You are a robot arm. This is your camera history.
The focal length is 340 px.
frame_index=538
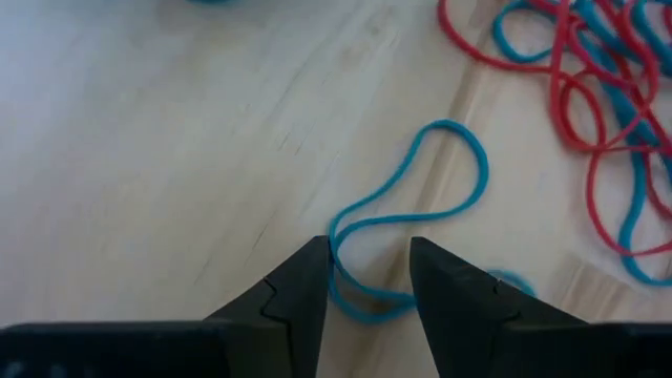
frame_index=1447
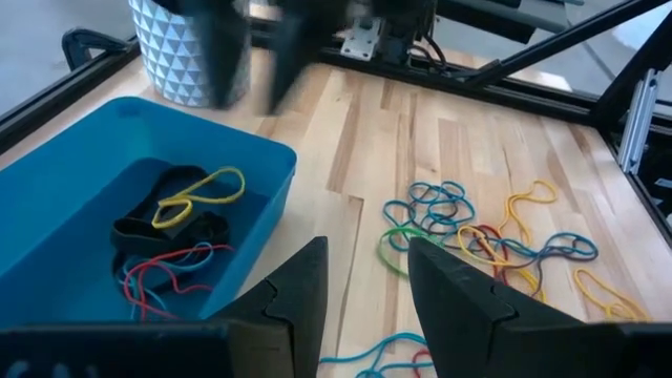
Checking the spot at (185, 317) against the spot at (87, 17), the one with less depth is the spot at (185, 317).
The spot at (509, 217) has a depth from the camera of 38.3 centimetres.
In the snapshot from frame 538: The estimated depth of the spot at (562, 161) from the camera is 12.0 centimetres.
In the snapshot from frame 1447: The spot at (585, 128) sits 55.1 centimetres from the camera.
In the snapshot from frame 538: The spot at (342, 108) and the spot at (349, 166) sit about 1.8 centimetres from each other.
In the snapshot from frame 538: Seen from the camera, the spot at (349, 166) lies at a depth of 10.5 centimetres.
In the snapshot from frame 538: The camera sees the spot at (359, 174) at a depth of 10.5 centimetres.
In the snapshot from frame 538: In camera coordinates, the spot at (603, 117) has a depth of 12.4 centimetres.
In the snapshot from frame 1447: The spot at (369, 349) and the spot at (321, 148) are 23.6 centimetres apart.
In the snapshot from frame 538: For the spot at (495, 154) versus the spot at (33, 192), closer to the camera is the spot at (33, 192).
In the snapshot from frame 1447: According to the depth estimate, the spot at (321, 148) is 41.5 centimetres from the camera.
